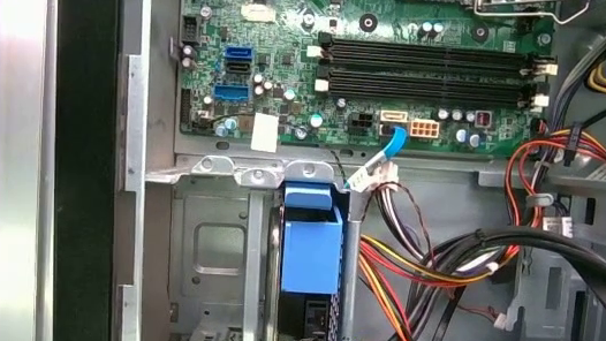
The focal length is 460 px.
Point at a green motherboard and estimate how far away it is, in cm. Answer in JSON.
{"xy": [328, 22], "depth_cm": 30.2}
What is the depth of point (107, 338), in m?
0.15
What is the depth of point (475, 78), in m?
0.31
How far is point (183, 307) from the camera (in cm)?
32.7
